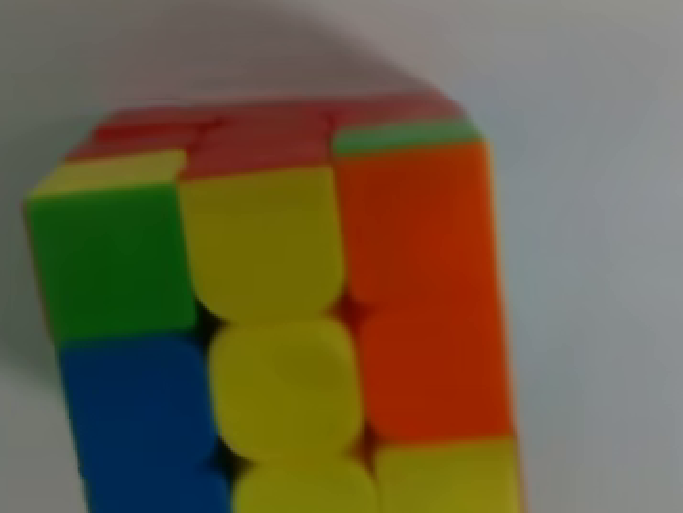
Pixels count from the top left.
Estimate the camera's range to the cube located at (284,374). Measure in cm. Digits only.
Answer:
14.0
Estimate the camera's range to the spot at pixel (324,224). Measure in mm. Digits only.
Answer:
136
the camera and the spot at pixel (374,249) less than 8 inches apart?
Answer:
yes
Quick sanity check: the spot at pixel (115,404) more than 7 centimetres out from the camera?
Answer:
yes
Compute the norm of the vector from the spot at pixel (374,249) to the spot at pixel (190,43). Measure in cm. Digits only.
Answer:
6.4
